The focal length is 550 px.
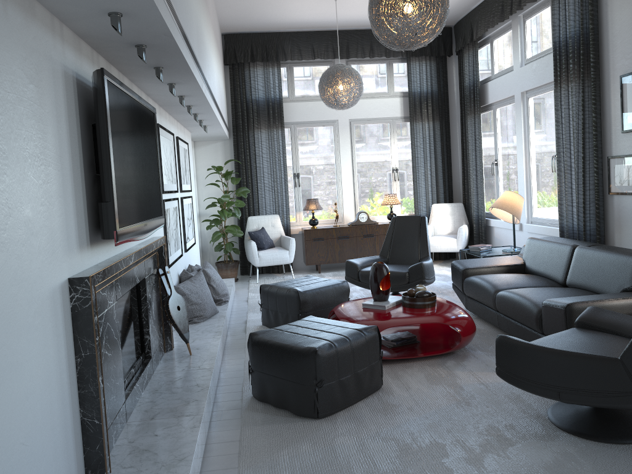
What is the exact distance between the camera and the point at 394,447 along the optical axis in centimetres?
246

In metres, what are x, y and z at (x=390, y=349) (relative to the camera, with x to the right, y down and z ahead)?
(0.53, 0.94, 3.85)

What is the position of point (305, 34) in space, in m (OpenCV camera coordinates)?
(-0.14, -2.45, 7.44)

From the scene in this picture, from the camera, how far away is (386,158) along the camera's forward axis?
7.84 meters

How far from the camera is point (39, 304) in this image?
1.72m

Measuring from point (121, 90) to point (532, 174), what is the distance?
15.9ft

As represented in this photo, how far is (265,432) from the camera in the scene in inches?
106

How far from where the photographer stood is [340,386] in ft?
9.43

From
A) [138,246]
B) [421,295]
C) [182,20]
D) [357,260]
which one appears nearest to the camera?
[182,20]

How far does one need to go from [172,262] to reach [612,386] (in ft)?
10.3

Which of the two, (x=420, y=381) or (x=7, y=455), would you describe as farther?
(x=420, y=381)

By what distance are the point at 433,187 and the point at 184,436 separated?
6.02 metres

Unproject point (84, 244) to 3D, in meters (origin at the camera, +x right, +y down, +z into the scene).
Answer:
(-0.93, 0.12, 2.21)

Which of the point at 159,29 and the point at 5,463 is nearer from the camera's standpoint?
the point at 5,463

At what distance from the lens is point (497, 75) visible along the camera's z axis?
22.1ft

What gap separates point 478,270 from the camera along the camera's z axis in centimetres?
471

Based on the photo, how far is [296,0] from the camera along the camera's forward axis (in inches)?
247

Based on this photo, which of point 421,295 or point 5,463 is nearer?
point 5,463

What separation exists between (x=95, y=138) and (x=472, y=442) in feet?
7.12

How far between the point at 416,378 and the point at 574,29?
3553 millimetres

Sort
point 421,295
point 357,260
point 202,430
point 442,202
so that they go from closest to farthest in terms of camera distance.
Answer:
1. point 202,430
2. point 421,295
3. point 357,260
4. point 442,202

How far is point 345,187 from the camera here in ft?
25.5

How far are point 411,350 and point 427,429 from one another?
1.19 metres
